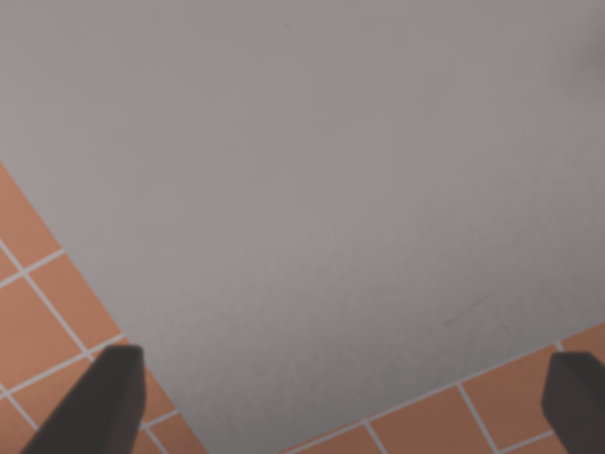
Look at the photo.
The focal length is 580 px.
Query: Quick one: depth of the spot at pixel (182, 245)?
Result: It's 18.3 cm away.
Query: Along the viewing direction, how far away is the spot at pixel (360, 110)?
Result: 16.7 cm or so.
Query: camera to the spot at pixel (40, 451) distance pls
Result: 7.3 cm.
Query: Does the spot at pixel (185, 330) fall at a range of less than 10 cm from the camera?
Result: no
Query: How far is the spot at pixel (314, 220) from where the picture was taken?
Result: Roughly 18.0 cm.
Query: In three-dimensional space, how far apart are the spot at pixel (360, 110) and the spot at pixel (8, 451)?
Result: That's roughly 17.8 cm.
